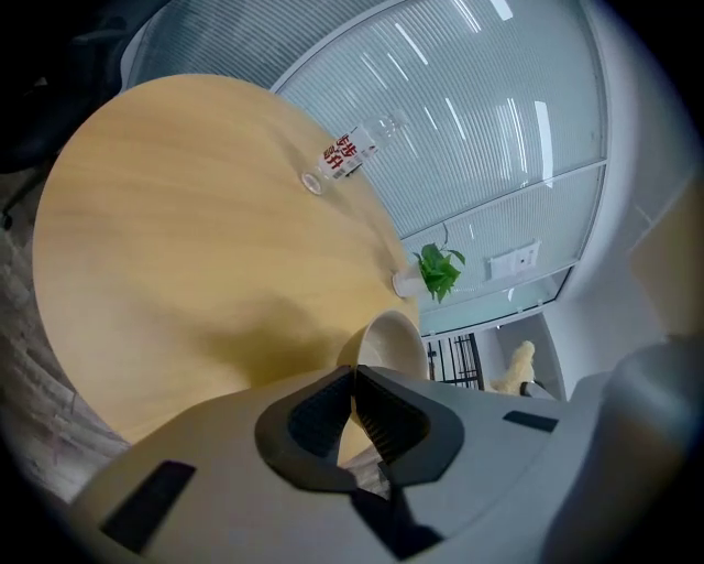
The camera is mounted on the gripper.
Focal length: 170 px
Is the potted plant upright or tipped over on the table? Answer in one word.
Upright
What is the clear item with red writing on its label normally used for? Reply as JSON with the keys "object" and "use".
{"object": "bottle", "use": "holding a drink"}
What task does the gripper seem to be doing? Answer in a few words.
Gripping or moving a cup
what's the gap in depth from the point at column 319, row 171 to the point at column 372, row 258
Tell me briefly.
Around 16.5 cm, I think.
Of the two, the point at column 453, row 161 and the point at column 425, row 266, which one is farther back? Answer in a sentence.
The point at column 453, row 161 is deeper.
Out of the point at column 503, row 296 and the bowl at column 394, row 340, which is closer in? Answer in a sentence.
Pretty sure it's the bowl at column 394, row 340.
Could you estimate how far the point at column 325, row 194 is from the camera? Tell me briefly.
35.7 cm or so.
